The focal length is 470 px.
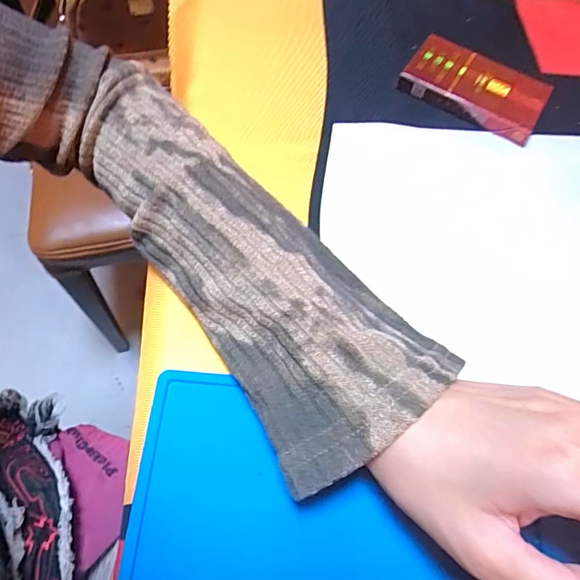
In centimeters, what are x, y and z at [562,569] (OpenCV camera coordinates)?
(9.5, 9.8, 16.3)

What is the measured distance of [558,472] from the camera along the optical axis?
0.151 m

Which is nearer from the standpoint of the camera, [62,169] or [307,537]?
[307,537]

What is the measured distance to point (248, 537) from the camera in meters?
0.212

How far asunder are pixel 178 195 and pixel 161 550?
168mm

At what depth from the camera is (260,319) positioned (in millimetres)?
217

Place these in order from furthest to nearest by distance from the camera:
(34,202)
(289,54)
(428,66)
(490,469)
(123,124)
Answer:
(34,202)
(289,54)
(428,66)
(123,124)
(490,469)

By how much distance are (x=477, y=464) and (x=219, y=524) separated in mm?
119

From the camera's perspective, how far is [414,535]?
0.704ft

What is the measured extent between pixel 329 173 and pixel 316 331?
0.329 m

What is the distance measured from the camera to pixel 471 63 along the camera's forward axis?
344mm

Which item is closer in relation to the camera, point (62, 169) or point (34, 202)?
point (62, 169)

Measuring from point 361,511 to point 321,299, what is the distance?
10.1 cm

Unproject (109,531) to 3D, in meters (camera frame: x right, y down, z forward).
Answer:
(-0.135, 0.180, 0.347)

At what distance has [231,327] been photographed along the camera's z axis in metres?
0.233

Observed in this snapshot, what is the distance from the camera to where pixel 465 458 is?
172 millimetres

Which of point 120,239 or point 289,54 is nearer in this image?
point 289,54

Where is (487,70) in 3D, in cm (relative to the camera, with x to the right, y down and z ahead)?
(14.7, -16.3, 34.5)

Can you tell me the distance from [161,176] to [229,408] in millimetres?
123

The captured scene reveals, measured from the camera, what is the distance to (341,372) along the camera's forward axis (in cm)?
19.9

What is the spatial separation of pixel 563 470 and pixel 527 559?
0.037 metres

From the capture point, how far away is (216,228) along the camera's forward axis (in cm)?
22.6

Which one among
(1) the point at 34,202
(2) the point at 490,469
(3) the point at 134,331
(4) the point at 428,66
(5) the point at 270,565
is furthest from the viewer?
(3) the point at 134,331
